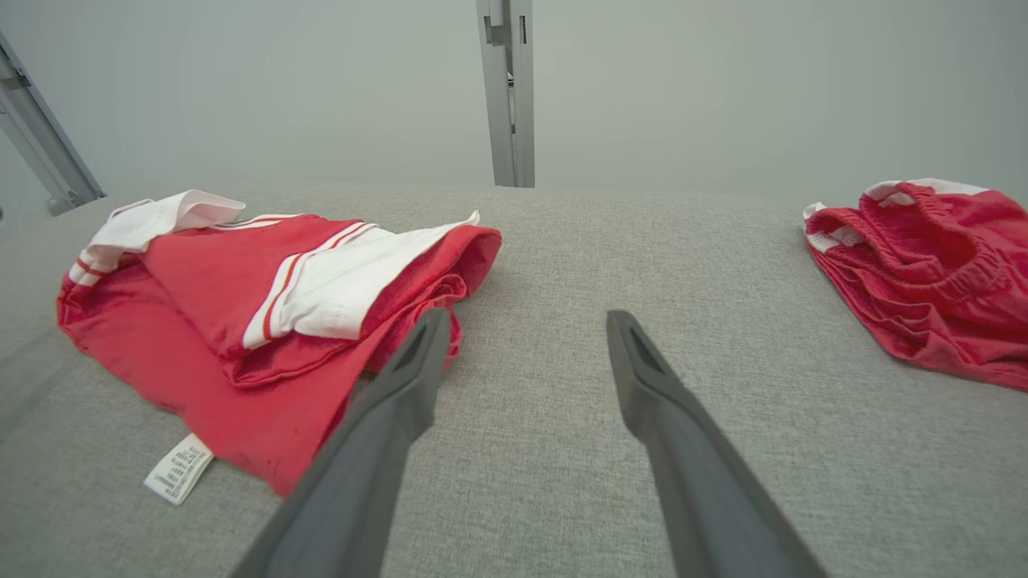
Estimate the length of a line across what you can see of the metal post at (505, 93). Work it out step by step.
True size ~ 7.8 cm
Opposite edges: (485, 94), (533, 93)
Size in the image = sqrt((533 - 485)**2 + (94 - 93)**2) = 48 px
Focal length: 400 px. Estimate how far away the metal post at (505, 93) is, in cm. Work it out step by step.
Depth = focal length * true size / size in the image = 400 * 7.8 / 48 = 65.0 cm
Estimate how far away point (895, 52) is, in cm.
50.5
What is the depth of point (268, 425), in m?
0.170
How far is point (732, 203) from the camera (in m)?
0.357
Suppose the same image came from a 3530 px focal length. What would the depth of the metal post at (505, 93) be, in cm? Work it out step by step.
Depth = focal length * true size / size in the image = 3530 * 7.8 / 48 = 573.6 cm
